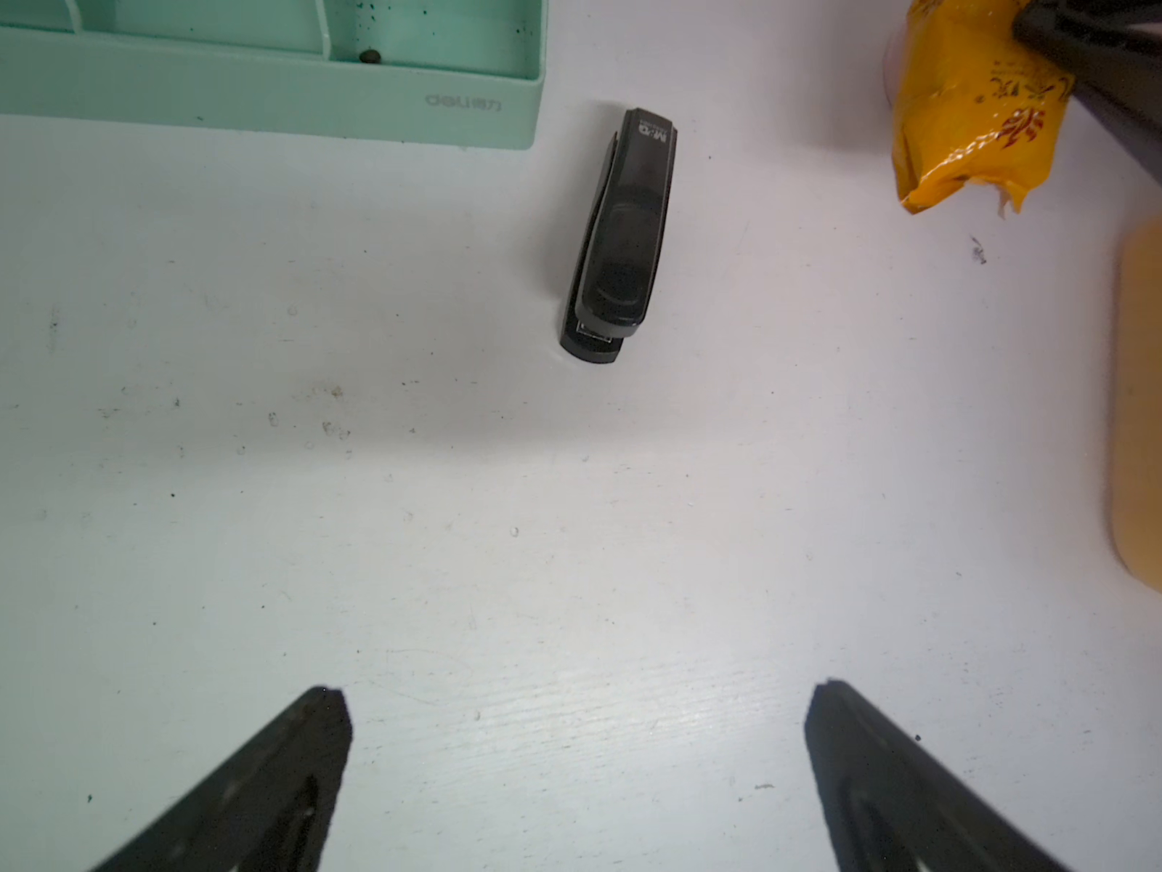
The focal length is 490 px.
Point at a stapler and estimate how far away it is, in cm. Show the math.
Position in the image: (621, 233)
Opposite edges: (586, 227), (661, 248)
Apparent size = sqrt((661 - 586)^2 + (248 - 227)^2) = 78 px
Real size: about 3.2 cm
Depth = focal length * real size / apparent size = 490 * 3.2 / 78 = 20.1 cm
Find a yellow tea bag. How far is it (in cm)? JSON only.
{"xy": [971, 107], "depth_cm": 17.5}
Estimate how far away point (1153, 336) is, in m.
0.289
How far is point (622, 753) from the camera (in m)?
0.228
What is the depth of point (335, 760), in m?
0.092
